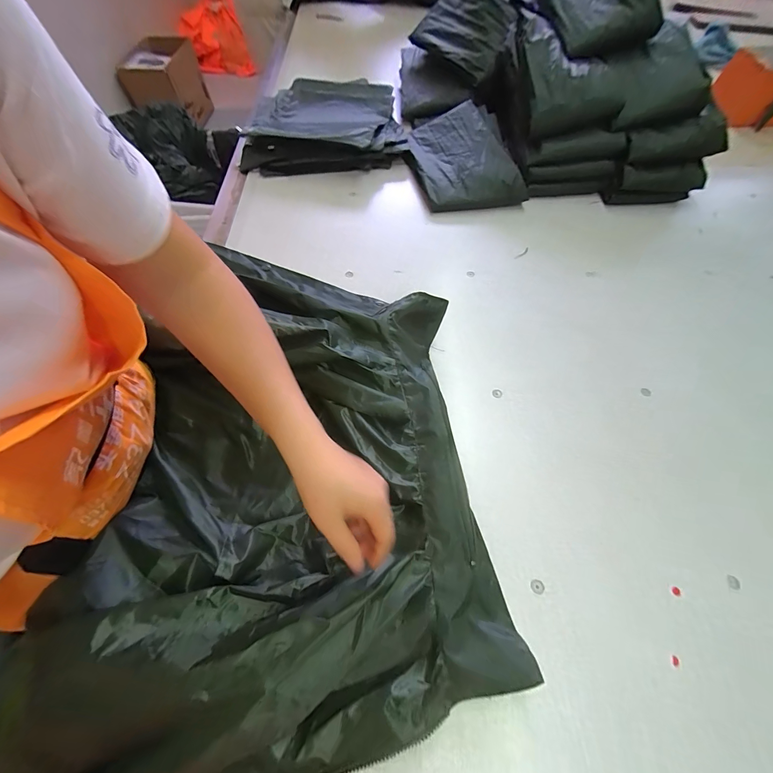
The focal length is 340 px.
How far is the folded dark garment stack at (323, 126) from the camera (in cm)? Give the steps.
Edges: (244, 134), (405, 134)
Real size ≈ 39.2 cm
Size in pixels = 405 − 244 = 161 px
Distance from the camera = focal length × real size ÷ size in pixels = 340 × 39.2 ÷ 161 = 82.8 cm
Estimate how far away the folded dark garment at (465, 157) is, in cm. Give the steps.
Edges: (465, 101), (517, 205)
Real size ≈ 25.2 cm
Size in pixels = √((517 − 465)² + (205 − 101)²) = 116 px
Distance from the camera = focal length × real size ÷ size in pixels = 340 × 25.2 ÷ 116 = 73.9 cm
